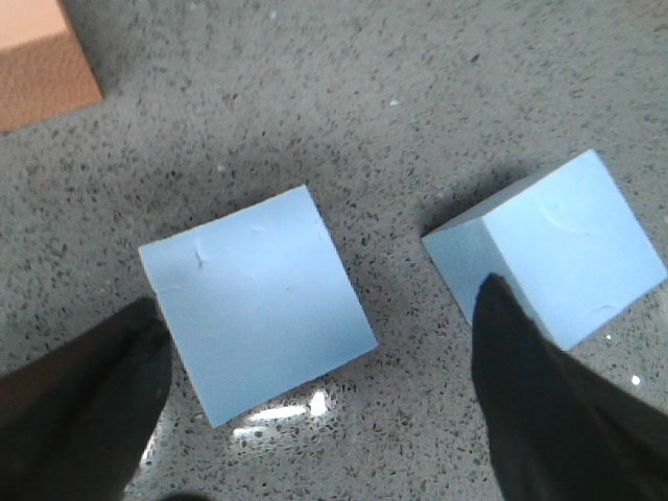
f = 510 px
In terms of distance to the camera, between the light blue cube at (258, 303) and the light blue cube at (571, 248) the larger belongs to the light blue cube at (571, 248).
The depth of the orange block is 180 mm.
